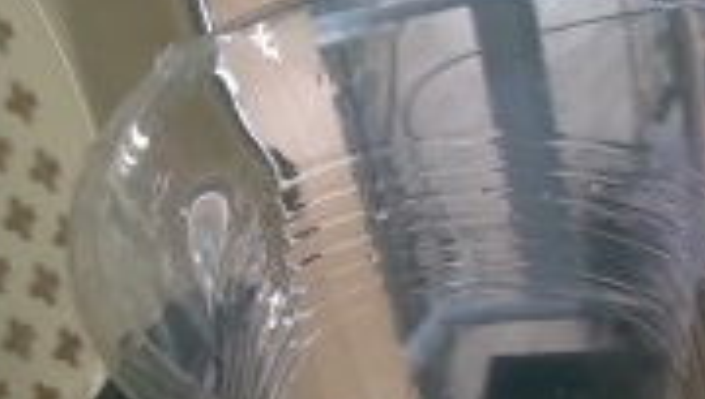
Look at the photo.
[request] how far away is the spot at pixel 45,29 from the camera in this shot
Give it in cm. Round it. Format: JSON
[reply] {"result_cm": 16}
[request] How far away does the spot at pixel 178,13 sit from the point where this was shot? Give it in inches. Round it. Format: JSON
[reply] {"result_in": 6}
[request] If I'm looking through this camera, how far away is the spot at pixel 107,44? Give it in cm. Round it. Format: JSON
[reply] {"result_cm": 17}
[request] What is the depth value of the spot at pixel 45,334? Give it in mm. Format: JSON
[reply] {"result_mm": 156}
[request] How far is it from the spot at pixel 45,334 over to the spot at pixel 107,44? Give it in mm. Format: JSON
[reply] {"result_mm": 55}
